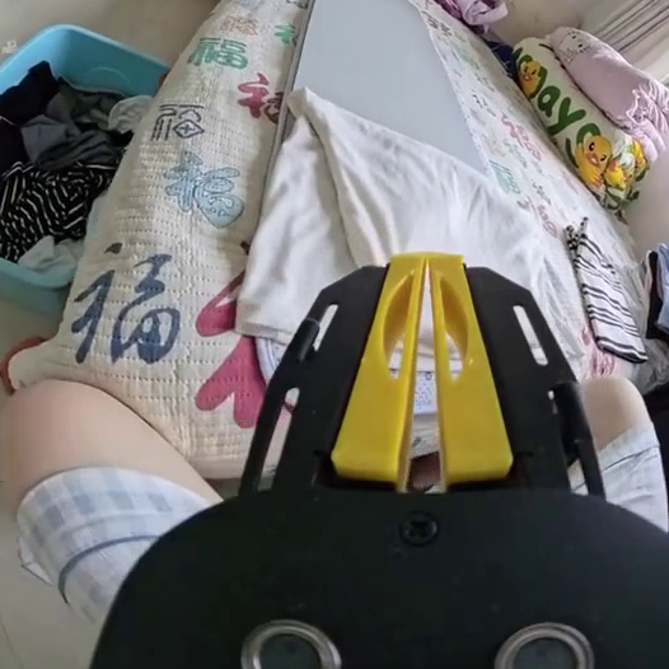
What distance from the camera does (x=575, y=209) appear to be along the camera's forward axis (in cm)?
108.5

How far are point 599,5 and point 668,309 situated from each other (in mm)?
2691

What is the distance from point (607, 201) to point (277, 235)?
1.986m

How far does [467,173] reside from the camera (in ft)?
1.953

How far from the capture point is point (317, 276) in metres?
0.405

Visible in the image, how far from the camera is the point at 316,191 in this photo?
0.447 meters

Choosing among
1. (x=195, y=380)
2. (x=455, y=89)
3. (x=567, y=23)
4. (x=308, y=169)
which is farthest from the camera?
(x=567, y=23)

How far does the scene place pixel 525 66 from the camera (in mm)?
1475

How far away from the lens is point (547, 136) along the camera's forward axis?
1.403 metres

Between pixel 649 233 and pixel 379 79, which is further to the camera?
pixel 649 233

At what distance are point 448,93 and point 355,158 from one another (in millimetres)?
673

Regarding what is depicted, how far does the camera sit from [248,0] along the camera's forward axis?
1.997 ft

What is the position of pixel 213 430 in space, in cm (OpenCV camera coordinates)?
(-11.5, 9.2, 33.2)

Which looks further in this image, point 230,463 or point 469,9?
point 469,9

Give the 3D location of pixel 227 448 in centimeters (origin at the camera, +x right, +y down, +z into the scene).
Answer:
(-10.6, 11.1, 34.3)

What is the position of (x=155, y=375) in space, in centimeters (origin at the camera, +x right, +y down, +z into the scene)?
(-15.8, 4.2, 30.6)

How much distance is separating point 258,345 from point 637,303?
132.5 cm

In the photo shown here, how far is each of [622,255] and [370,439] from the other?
185.4 centimetres

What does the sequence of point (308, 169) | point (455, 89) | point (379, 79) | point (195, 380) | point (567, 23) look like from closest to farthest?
point (195, 380), point (308, 169), point (379, 79), point (455, 89), point (567, 23)

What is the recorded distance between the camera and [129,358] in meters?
0.299

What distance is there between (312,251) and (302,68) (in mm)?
416

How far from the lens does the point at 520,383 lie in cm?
7.3

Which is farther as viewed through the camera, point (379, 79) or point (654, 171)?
point (654, 171)
